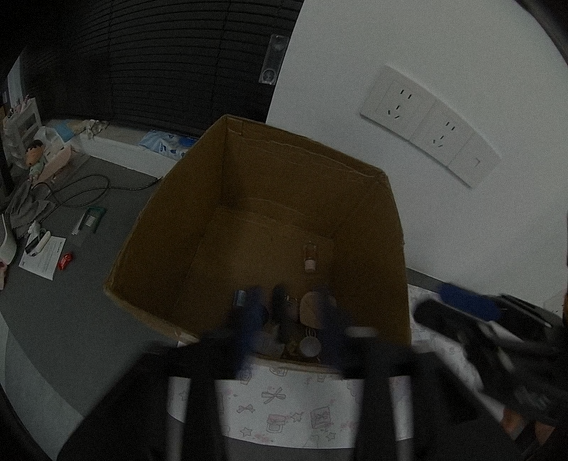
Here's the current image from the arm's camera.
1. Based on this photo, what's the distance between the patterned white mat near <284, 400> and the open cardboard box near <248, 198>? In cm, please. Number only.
33.3
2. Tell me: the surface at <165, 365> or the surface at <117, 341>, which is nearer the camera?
surface at <165, 365>
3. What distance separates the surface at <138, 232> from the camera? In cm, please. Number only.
14.7
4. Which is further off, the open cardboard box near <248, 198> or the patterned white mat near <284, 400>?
open cardboard box
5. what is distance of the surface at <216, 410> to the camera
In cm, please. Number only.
4.5
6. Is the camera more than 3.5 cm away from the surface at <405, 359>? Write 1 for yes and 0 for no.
1
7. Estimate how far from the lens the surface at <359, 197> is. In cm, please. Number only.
32.0
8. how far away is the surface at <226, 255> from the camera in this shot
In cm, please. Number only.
32.0
